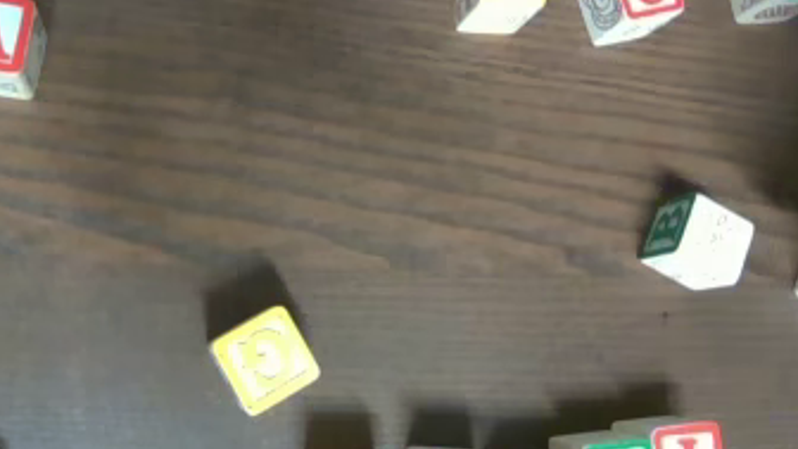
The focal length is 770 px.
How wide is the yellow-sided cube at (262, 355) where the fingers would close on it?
31 millimetres
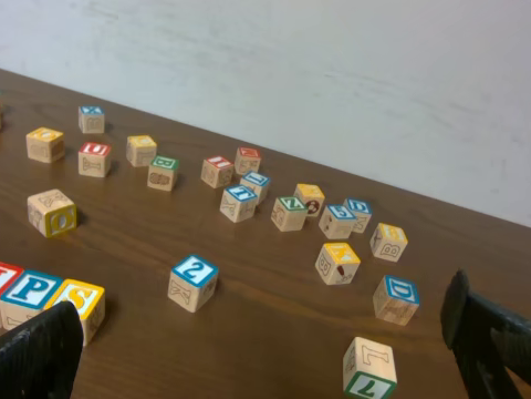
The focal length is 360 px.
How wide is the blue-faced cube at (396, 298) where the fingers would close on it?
40 millimetres
